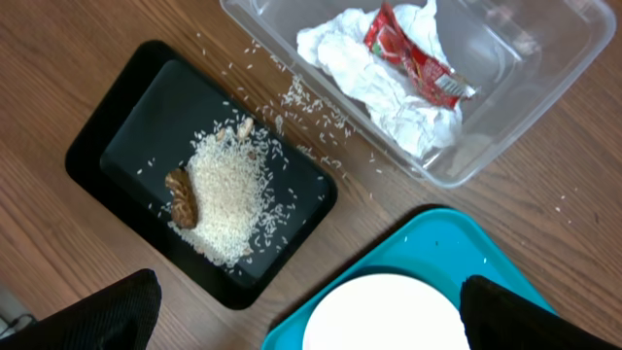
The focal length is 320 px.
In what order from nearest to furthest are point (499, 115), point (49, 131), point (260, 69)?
point (499, 115) < point (260, 69) < point (49, 131)

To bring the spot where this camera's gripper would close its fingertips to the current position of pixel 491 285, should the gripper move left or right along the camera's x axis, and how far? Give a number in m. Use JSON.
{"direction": "right", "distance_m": 0.048}

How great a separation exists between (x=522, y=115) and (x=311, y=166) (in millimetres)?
212

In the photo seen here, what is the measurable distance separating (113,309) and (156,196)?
0.340m

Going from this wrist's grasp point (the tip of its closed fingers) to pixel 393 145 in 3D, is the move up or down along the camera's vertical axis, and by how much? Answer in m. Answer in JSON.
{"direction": "up", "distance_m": 0.065}

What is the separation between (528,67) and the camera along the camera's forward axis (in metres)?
0.333

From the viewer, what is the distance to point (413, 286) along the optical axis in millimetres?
352

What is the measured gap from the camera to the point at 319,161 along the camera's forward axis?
0.365 metres

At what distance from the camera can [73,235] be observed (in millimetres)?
398

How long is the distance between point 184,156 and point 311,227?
6.85 inches

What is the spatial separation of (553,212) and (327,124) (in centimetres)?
26.9

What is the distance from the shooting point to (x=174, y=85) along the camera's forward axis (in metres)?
0.372

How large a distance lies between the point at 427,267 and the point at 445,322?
6.3 cm

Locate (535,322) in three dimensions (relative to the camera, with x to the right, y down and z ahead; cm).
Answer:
(4.7, 3.1, 6.6)

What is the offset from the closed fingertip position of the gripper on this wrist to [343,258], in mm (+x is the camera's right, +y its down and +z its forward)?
(36, 61, 274)

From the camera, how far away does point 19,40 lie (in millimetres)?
391

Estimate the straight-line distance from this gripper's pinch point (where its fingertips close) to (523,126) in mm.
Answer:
244

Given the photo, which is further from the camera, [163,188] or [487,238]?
[163,188]

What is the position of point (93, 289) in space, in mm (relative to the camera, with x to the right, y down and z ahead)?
(-281, 144, 399)

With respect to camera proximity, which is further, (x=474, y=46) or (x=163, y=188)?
(x=163, y=188)

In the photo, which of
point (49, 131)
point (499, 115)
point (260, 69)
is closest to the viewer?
point (499, 115)

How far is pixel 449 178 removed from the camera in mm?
297

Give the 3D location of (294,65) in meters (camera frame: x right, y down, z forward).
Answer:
(-0.021, -0.127, 0.361)

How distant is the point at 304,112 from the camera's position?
364 millimetres

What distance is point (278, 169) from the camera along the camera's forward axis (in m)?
0.368

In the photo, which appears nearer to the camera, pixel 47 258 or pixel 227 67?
pixel 227 67

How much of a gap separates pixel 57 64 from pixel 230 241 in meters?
0.308
